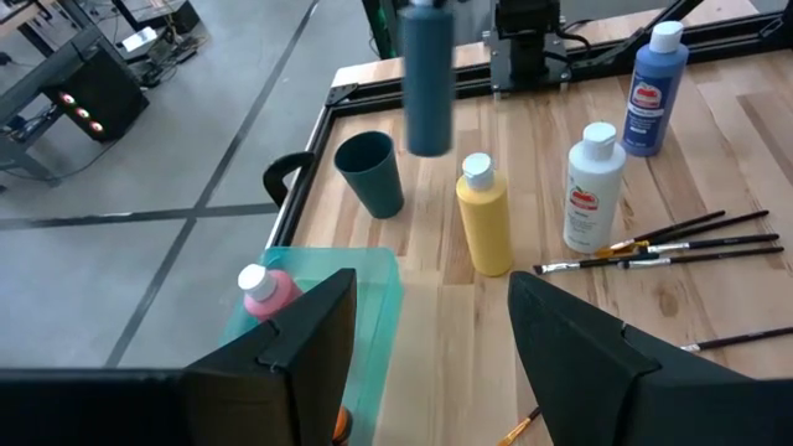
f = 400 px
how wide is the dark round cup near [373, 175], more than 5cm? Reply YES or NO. YES
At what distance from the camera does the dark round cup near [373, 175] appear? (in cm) Roughly 50.7cm.
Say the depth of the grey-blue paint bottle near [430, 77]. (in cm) 36.2cm.
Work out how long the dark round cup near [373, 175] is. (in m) I'd guess 0.119m.
